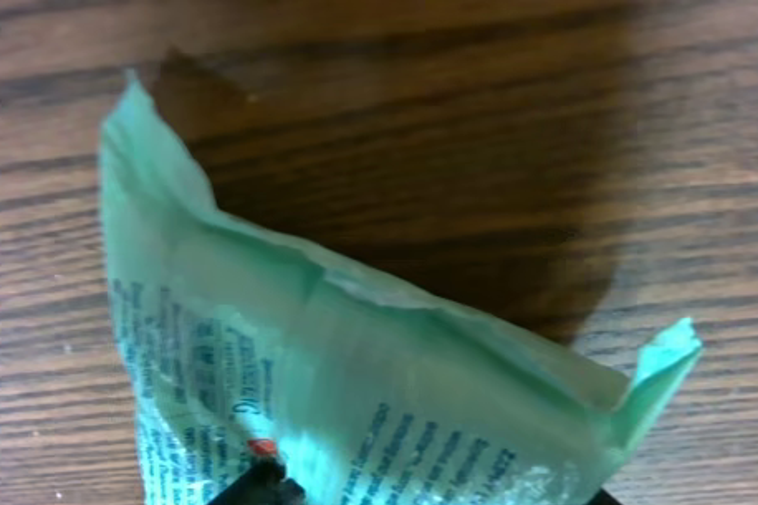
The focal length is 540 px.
[request] The teal packet near (449,429): offset from the fingertips, in the hand frame? A rough figure will do.
[reply] 0 inches right, 1 inch up, 1 inch back
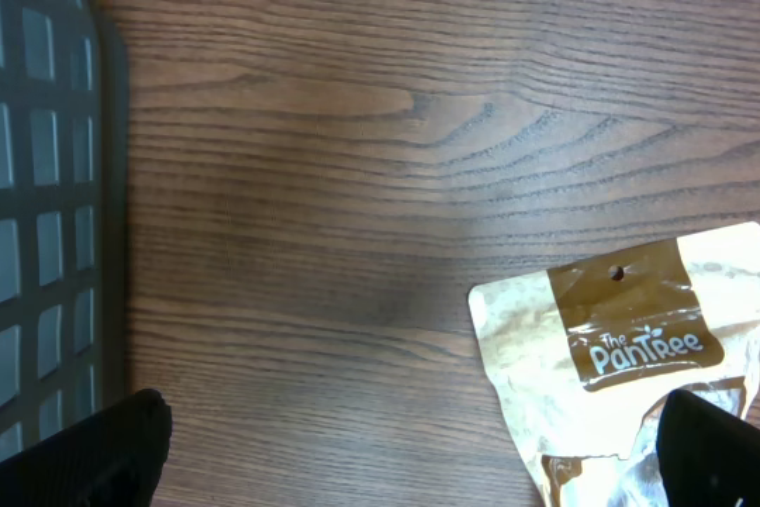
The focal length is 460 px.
[request] The dark grid near (0,85): offset from the fingertips, in the hand frame? A rough figure will do.
[reply] 5 inches left, 2 inches up, 3 inches forward
